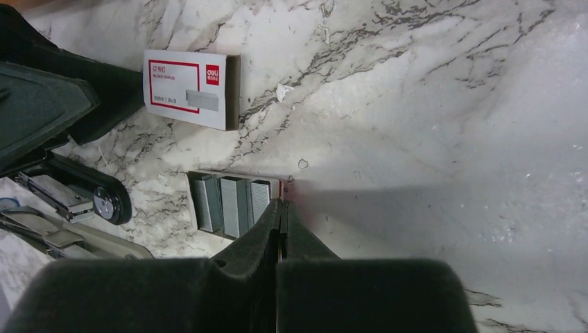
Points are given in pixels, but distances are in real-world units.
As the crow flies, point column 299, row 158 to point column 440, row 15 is 8.4 cm.
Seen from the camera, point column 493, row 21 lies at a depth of 10.0 cm.
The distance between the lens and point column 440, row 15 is 10.8 cm.
